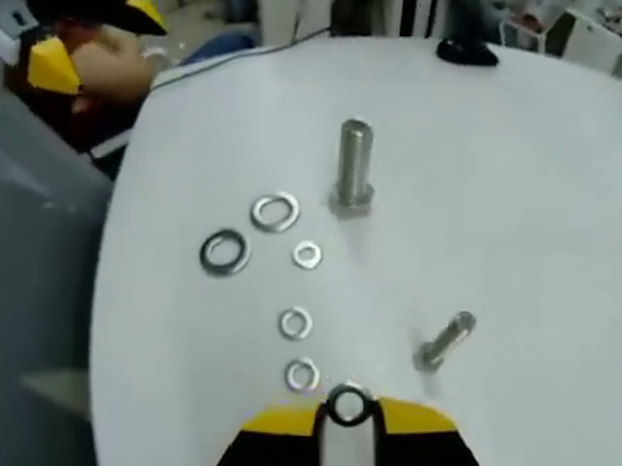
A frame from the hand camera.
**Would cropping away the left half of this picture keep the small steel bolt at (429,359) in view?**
yes

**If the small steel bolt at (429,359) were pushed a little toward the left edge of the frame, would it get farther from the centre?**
no

